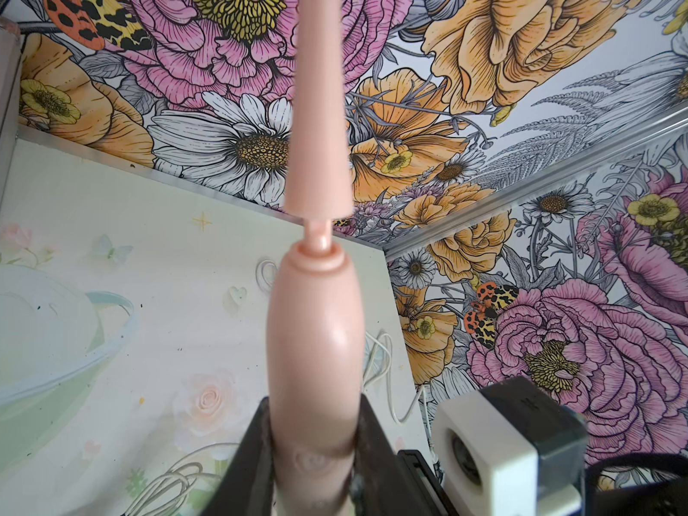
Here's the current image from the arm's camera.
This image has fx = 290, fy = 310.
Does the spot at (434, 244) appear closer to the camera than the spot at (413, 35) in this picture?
Nope.

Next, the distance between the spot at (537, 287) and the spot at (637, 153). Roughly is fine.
Around 31 cm.

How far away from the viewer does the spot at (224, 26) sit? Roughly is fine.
Around 30 cm.

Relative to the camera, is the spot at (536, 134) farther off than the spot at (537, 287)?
Nope.

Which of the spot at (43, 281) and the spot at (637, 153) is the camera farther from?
The spot at (637, 153).

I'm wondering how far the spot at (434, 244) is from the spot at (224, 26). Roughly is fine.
Around 74 cm.

